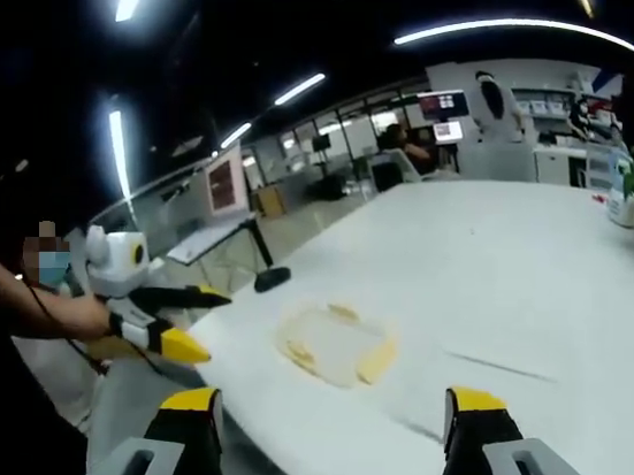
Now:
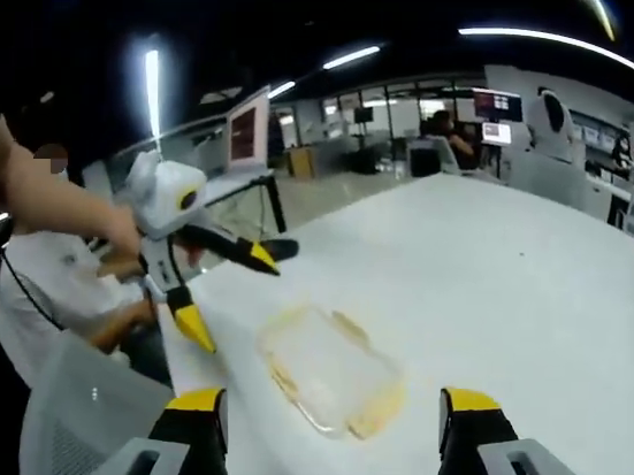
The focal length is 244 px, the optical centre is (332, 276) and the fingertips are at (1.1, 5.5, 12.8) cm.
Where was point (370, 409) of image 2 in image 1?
[369, 363]
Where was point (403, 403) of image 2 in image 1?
[394, 354]
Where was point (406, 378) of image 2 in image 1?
[394, 337]
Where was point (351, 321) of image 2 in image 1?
[344, 308]
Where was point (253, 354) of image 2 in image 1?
[273, 349]
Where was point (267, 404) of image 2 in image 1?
[290, 380]
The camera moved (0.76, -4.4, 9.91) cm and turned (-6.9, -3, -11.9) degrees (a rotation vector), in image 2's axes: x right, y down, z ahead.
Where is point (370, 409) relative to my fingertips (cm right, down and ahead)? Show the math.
Match in image 1: (369, 363)
Lens distortion: too large to triangulate
Estimated depth: about 21.1 cm
Right of the camera: about 3.8 cm
Down from the camera: about 12.9 cm
From the fingertips = (right, down, depth) - fingertips = (3.8, 12.9, 21.1) - (1.1, 5.5, 12.8) = (2.7, 7.4, 8.3) cm
Would the fingertips close on that exact spot? no
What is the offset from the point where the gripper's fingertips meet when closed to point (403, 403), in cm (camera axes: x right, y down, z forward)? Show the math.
Match in image 1: (394, 354)
Lens distortion: too large to triangulate
Estimated depth: about 20.9 cm
Right of the camera: about 7.0 cm
Down from the camera: about 12.4 cm
From the fingertips = (right, down, depth) - fingertips = (7.0, 12.4, 20.9) - (1.1, 5.5, 12.8) = (5.9, 6.9, 8.1) cm
Would the fingertips close on that exact spot? no
